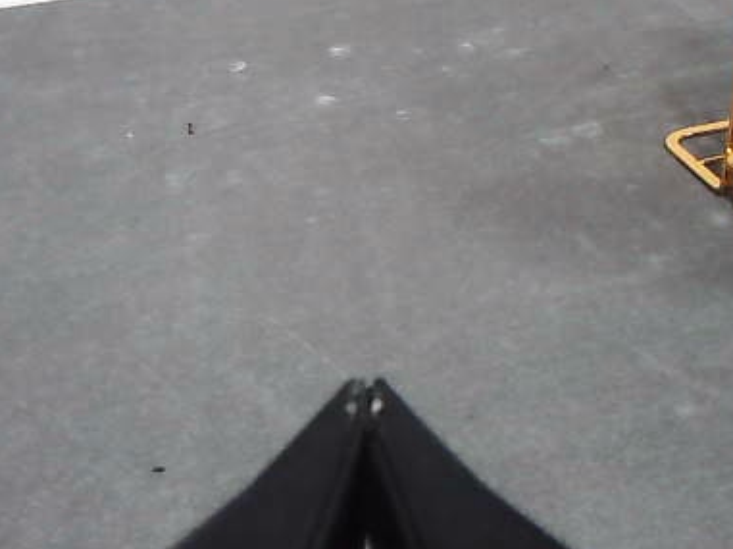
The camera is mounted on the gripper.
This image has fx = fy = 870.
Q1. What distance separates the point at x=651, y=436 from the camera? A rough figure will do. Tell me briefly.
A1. About 27cm.

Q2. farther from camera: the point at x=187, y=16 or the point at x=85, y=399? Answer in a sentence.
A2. I think the point at x=187, y=16.

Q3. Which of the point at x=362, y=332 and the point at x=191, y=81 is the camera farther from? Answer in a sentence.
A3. It would be the point at x=191, y=81.

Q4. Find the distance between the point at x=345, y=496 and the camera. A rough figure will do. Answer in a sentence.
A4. I'd say 11cm.

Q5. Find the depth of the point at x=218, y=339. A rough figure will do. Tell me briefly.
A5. About 33cm.

